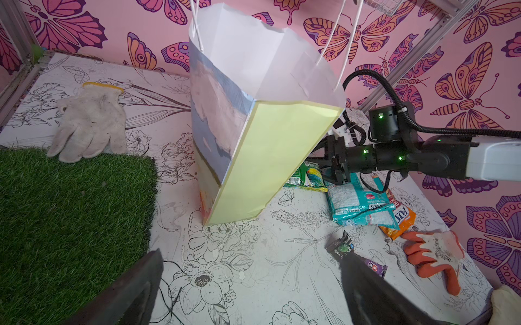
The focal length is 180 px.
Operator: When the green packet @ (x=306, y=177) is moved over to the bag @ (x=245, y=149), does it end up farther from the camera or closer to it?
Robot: closer
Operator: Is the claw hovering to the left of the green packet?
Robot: yes
